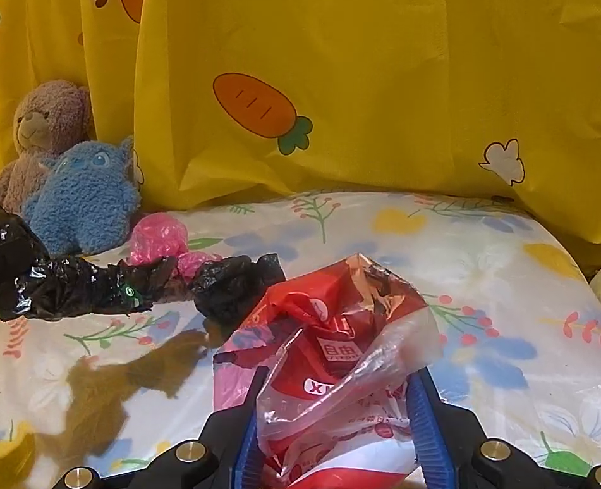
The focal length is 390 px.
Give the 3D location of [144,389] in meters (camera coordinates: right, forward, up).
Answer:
(-0.120, 0.262, -0.105)

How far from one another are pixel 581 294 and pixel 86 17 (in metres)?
0.74

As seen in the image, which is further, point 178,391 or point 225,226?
point 225,226

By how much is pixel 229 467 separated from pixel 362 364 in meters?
0.04

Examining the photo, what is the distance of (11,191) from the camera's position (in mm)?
586

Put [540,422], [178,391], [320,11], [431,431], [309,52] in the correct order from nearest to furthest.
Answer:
[431,431] < [540,422] < [178,391] < [320,11] < [309,52]

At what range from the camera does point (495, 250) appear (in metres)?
0.36

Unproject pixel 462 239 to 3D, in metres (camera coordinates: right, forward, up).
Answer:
(0.171, 0.389, 0.008)

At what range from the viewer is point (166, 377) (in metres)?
0.27

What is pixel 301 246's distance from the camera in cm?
44.1

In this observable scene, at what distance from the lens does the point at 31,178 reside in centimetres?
57.9

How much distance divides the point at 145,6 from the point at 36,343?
0.42m

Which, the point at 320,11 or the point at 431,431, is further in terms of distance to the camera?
the point at 320,11

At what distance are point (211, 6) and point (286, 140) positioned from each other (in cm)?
23.8

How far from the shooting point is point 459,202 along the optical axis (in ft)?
1.54

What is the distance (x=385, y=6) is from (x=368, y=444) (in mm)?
429

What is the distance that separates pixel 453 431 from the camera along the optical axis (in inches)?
3.01

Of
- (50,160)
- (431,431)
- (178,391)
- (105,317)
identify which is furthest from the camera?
(50,160)

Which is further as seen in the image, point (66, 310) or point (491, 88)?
point (491, 88)

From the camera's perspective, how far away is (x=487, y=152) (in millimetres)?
405

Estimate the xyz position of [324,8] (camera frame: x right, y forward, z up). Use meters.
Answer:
(0.023, 0.431, 0.301)

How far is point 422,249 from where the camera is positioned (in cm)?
38.9

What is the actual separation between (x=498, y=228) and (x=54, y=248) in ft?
1.92
